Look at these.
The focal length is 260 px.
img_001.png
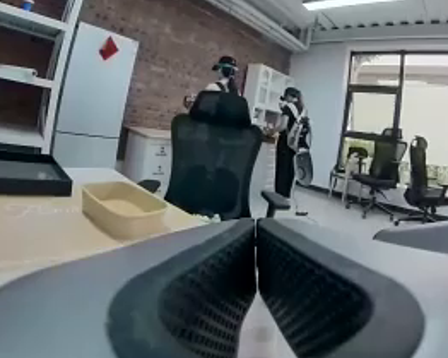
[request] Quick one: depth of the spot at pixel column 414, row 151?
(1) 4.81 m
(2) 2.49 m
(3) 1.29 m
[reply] (2) 2.49 m
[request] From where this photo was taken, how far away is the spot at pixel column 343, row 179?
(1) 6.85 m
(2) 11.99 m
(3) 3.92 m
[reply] (3) 3.92 m
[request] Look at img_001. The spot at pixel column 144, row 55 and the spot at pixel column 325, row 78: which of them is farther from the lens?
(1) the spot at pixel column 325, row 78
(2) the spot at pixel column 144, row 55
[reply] (1) the spot at pixel column 325, row 78
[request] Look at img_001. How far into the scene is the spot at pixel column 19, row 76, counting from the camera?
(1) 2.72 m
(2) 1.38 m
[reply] (2) 1.38 m
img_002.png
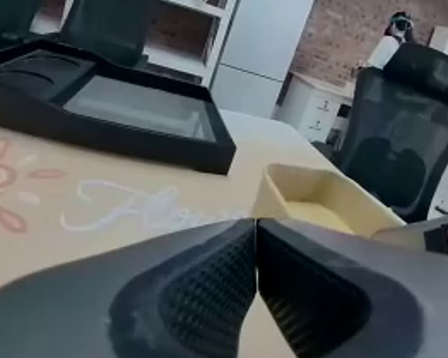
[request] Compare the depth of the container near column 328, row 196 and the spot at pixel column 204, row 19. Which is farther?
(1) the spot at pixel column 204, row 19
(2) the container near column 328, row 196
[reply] (1) the spot at pixel column 204, row 19
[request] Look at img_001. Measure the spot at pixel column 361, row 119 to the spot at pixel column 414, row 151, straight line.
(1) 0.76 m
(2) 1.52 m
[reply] (2) 1.52 m
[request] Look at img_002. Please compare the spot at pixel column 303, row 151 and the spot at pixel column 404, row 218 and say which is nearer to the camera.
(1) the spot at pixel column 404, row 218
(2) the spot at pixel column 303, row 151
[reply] (2) the spot at pixel column 303, row 151
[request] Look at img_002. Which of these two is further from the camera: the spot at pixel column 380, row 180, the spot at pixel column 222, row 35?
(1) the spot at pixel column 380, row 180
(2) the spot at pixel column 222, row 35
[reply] (2) the spot at pixel column 222, row 35
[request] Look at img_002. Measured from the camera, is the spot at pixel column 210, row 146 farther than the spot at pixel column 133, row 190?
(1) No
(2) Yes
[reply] (2) Yes
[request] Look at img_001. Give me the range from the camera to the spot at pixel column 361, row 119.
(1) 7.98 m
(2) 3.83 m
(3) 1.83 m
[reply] (2) 3.83 m
